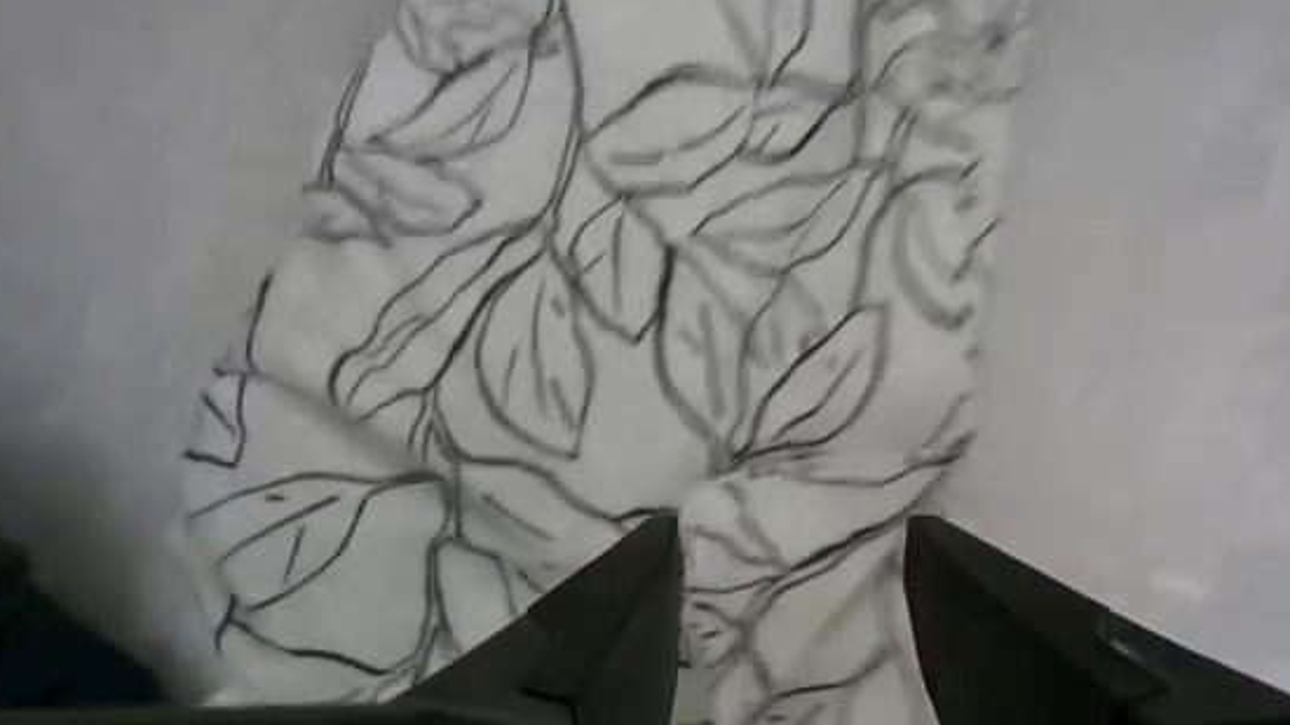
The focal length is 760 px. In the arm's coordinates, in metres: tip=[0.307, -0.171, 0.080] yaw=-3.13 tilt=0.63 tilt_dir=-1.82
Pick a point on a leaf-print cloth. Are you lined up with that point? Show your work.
Leaf-print cloth: pixel (484, 331)
Going straight down, the gripper lands at: (716, 580)
Gap right in the picture ≈ -0.054 m
Gap up in the picture ≈ 0.056 m
Picture right, in the arm's axes = (cos(yaw), sin(yaw)) = (cos(-3.13), sin(-3.13)) = (-1.000, -0.012)
Picture up, in the arm's axes = (-sin(yaw), cos(yaw)) = (0.012, -1.000)
Move = gap right * picture right + gap up * picture up = -0.054 * (-1.000, -0.012) + 0.056 * (0.012, -1.000) = (0.055, -0.055) m
Goal = tip + move = (0.307, -0.171) + (0.055, -0.055) = (0.362, -0.226) m
Length of the move = sqrt(0.055^2 + (-0.055)^2) = 0.078 m
Lined up (within 0.02 m)? 0.078 >= 0.02, so no
